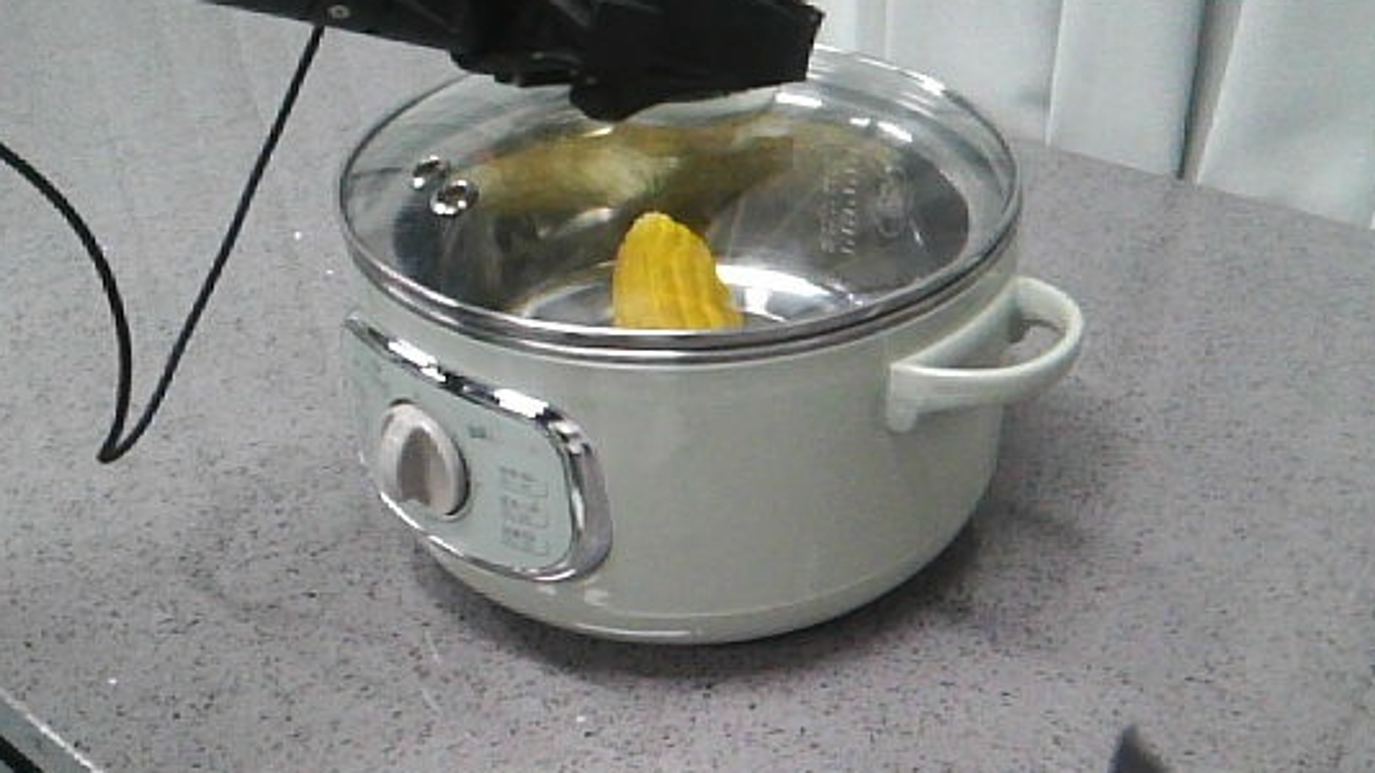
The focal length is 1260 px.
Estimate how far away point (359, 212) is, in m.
0.44
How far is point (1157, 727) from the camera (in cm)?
43.1
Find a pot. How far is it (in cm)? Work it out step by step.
Location: (678, 485)
Edges: (348, 377), (1080, 324)
Span in pixels = √((1080 - 348)² + (377 - 324)²) = 734 px
True span ≈ 24.1 cm
Distance from the camera = focal length × true span / span in pixels = 1260 × 24.1 / 734 = 41.4 cm
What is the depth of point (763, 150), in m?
0.54
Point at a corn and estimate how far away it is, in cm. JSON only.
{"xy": [668, 289], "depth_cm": 47.6}
